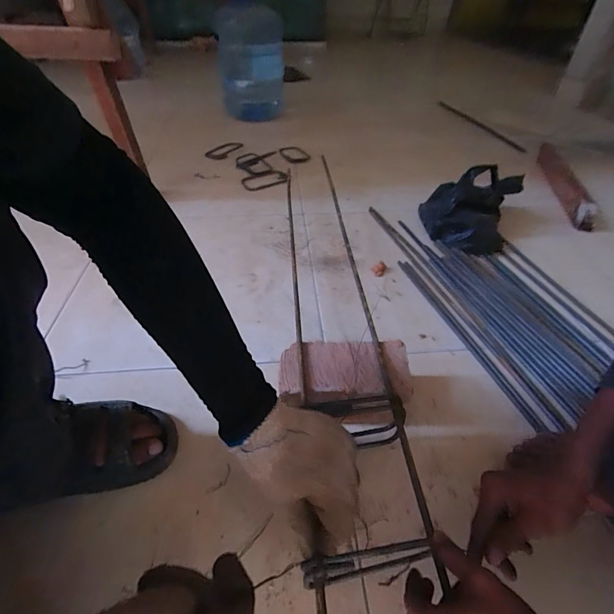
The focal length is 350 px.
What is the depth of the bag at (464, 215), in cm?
85.9
